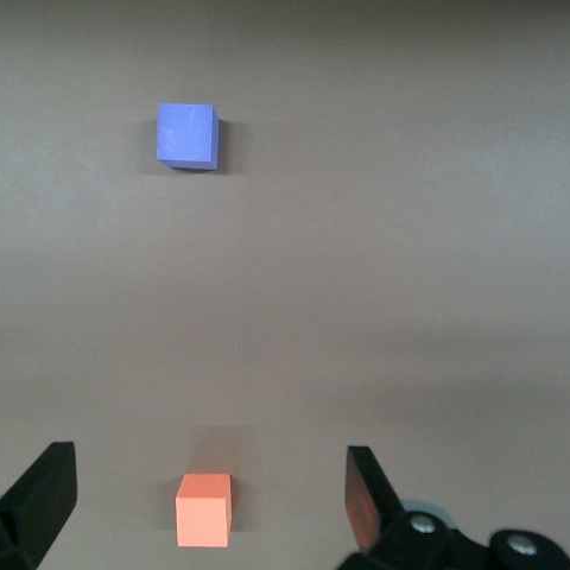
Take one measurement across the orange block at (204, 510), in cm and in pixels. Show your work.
True span: about 6.7 cm
Edge pixels: (176, 510), (232, 510)
Apparent span = 232 - 176 = 56 px
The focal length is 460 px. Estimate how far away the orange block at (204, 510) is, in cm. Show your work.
Depth = focal length * true span / apparent span = 460 * 6.7 / 56 = 55.0 cm
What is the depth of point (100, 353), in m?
0.59
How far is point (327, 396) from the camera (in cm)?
57.8
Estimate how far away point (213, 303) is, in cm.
57.2
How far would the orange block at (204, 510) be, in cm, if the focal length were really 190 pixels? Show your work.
Depth = focal length * true span / apparent span = 190 * 6.7 / 56 = 22.7 cm
